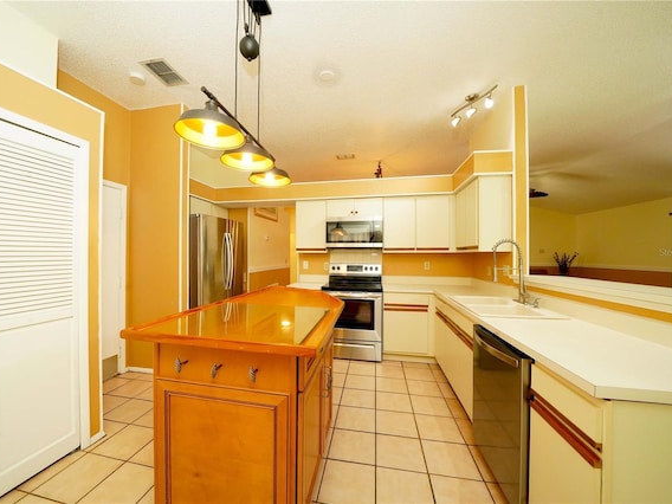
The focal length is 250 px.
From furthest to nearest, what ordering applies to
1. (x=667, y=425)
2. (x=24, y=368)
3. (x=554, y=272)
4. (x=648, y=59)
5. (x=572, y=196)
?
(x=554, y=272) > (x=572, y=196) > (x=648, y=59) > (x=24, y=368) > (x=667, y=425)

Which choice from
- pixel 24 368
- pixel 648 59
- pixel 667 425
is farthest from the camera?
pixel 648 59

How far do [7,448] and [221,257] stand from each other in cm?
239

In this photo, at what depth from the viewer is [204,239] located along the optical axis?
3.15m

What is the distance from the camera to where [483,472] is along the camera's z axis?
64.8 inches

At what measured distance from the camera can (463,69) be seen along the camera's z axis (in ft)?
7.16

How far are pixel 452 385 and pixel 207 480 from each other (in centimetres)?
217

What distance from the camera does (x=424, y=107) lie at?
8.93ft

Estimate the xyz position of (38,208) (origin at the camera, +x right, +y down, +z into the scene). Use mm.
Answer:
(-1849, -268, 1455)

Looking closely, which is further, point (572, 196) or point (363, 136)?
point (572, 196)

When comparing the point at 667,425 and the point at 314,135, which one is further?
the point at 314,135

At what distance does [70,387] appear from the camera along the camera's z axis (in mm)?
1590

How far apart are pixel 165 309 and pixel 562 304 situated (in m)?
3.64

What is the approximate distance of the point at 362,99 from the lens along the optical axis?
2.58 metres

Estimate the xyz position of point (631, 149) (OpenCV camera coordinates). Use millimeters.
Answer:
(3605, -1259, 3306)

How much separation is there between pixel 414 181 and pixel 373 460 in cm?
308

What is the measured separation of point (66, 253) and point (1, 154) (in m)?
0.63

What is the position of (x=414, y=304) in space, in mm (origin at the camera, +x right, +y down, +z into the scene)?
(975, 665, 3243)

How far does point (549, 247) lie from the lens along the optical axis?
21.0ft

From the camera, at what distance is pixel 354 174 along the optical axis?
16.3 ft

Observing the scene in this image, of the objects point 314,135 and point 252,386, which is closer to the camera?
point 252,386

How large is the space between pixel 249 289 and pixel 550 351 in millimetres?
4325

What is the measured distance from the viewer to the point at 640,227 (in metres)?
3.89
